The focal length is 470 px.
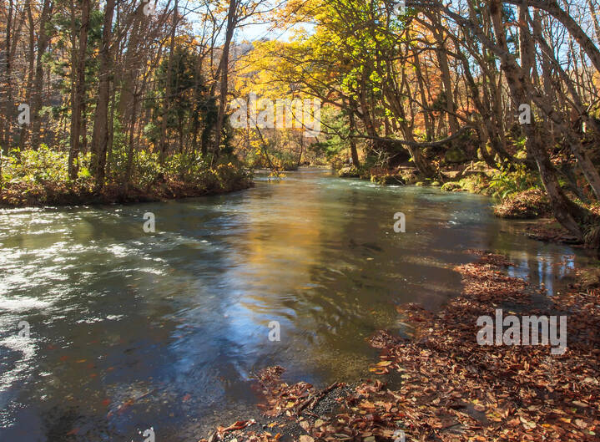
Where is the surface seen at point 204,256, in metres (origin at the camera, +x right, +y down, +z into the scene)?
(-1.90, 0.66, 9.29)

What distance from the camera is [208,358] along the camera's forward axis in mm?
4771

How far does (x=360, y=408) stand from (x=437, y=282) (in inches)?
166

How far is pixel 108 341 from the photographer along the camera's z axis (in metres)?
5.09

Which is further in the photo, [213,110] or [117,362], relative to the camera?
[213,110]

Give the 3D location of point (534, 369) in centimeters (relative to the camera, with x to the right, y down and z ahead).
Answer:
(203, 125, 442)

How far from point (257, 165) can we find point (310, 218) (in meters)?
24.9

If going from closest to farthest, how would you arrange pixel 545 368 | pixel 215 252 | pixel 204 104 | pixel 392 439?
pixel 392 439, pixel 545 368, pixel 215 252, pixel 204 104

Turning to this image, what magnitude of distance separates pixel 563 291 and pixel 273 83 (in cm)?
2275

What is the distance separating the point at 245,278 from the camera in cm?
781

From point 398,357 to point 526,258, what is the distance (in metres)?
5.49

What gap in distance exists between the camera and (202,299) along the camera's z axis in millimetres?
6704

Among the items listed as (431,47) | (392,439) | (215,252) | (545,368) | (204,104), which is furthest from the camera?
(204,104)

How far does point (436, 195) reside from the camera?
820 inches

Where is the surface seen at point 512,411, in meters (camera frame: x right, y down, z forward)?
(1.53, 1.34, 3.70)

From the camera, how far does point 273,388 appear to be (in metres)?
4.14

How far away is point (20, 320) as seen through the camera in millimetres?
5562

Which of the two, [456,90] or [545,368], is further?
[456,90]

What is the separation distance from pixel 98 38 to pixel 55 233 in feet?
58.3

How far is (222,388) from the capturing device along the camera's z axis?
4.17 meters

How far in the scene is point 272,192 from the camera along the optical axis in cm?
2293

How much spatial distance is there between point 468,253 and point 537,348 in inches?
194
